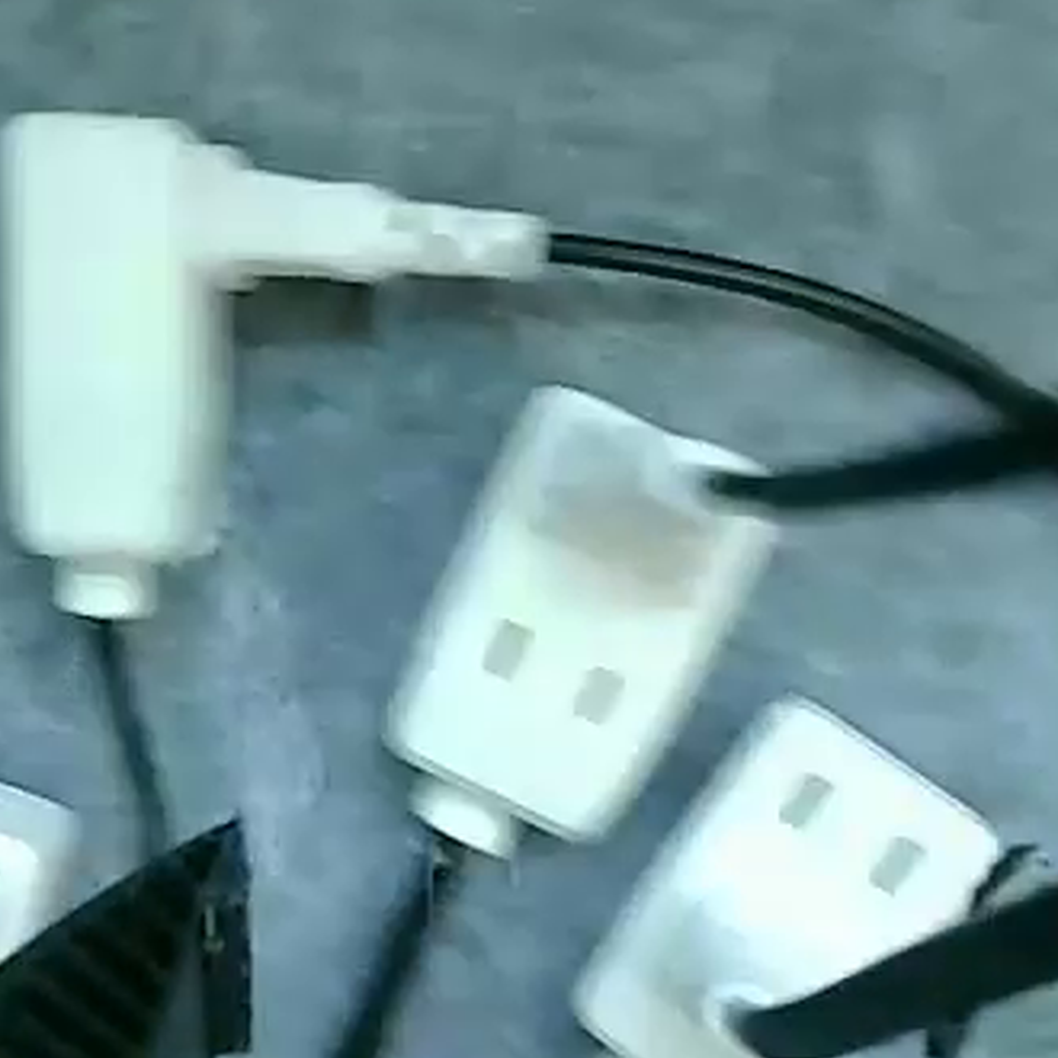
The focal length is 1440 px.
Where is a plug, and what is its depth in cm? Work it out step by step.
Pixel: (591, 597)
Opposite edges: (445, 572), (689, 694)
Size in the image = sqrt((689 - 445)^2 + (694 - 572)^2) = 273 px
Physical size: about 3.2 cm
Depth = focal length * physical size / size in the image = 1440 * 3.2 / 273 = 16.9 cm
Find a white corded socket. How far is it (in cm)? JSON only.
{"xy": [126, 219], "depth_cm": 15.7}
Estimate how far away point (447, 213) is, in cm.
16.6
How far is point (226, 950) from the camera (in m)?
0.120
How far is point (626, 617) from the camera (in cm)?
16.7
